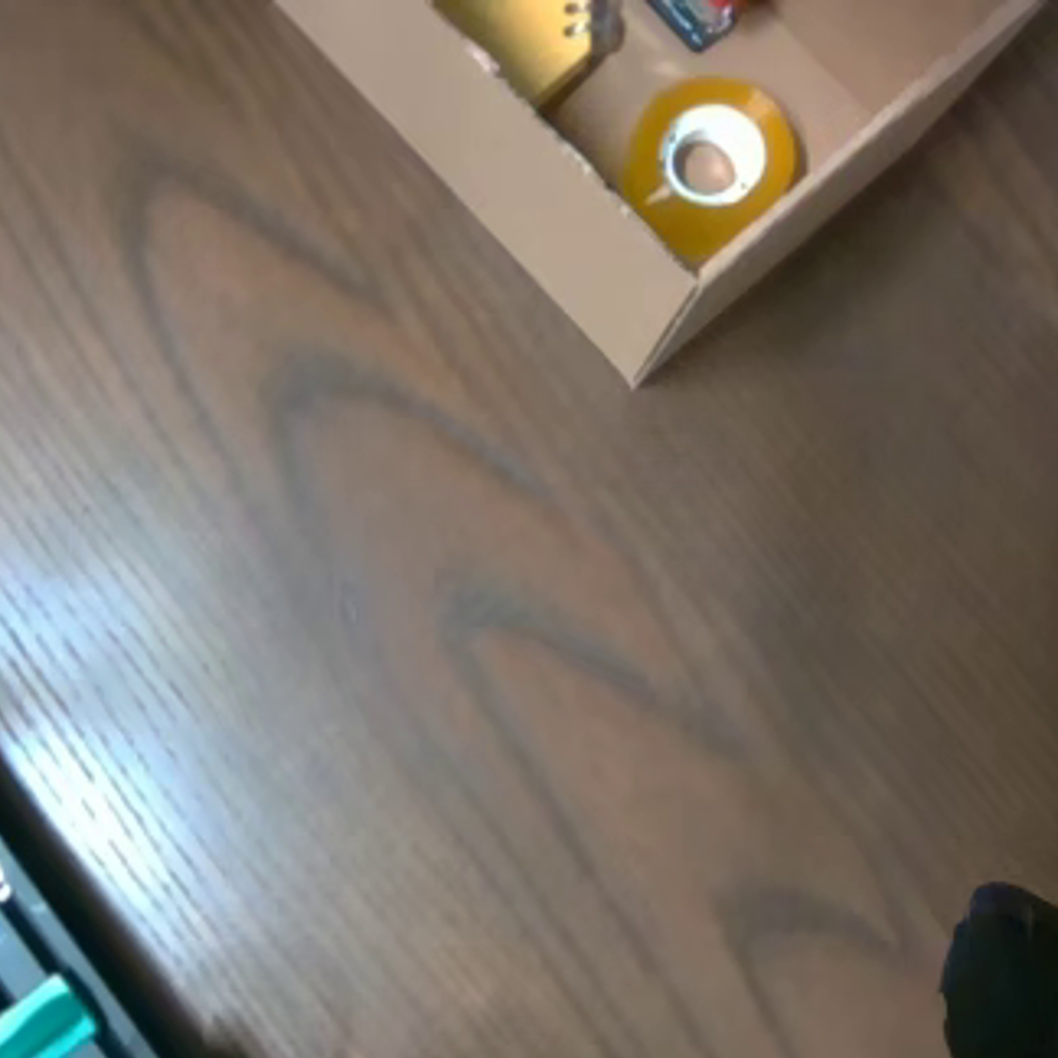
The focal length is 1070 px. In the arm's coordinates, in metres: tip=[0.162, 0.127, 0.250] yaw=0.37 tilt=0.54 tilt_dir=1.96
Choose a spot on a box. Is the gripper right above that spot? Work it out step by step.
Box: pixel (866, 63)
Going straight down, the gripper lands at: (436, 773)
Error right in the image ≈ 0.150 m
Error up in the image ≈ 0.246 m
Image right, in the arm's axes = (cos(yaw), sin(yaw)) = (cos(0.37), sin(0.37)) = (0.932, 0.362)
Image up, in the arm's axes = (-sin(yaw), cos(yaw)) = (-0.362, 0.932)
Move = error right × image right + error up × image up = 0.150 × (0.932, 0.362) + 0.246 × (-0.362, 0.932) = (0.051, 0.284) m
New position = tip + move = (0.162, 0.127) + (0.051, 0.284) = (0.213, 0.411) m
Length of the move = √(0.051² + 0.284²) = 0.289 m
Lined up (within 0.02 m)? 0.289 ≥ 0.02, so no
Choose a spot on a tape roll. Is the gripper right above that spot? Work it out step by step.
Tape roll: pixel (713, 161)
Going straight down, the gripper lands at: (436, 773)
Error right in the image ≈ 0.093 m
Error up in the image ≈ 0.206 m
Image right, in the arm's axes = (cos(yaw), sin(yaw)) = (cos(0.37), sin(0.37)) = (0.932, 0.362)
Image up, in the arm's axes = (-sin(yaw), cos(yaw)) = (-0.362, 0.932)
Move = error right × image right + error up × image up = 0.093 × (0.932, 0.362) + 0.206 × (-0.362, 0.932) = (0.012, 0.226) m
New position = tip + move = (0.162, 0.127) + (0.012, 0.226) = (0.174, 0.353) m
Length of the move = √(0.012² + 0.226²) = 0.226 m
Lined up (within 0.02 m)? 0.226 ≥ 0.02, so no
